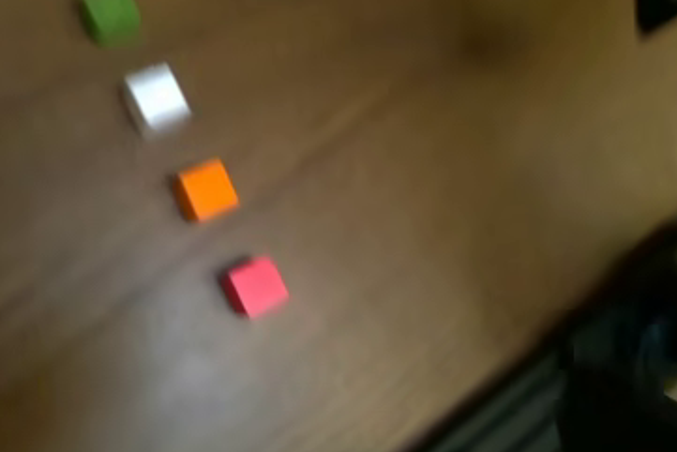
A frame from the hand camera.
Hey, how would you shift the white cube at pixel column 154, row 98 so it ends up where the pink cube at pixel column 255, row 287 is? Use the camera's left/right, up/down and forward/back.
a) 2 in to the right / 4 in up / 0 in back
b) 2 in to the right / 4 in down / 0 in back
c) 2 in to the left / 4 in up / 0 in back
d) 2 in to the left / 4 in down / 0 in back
b) 2 in to the right / 4 in down / 0 in back
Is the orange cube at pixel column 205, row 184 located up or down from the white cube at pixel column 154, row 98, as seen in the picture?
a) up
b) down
b) down
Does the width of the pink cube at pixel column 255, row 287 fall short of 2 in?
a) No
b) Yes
b) Yes
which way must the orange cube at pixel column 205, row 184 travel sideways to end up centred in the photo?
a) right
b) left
a) right
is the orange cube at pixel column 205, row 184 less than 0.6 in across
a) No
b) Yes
a) No
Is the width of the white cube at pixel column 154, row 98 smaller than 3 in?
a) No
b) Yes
b) Yes
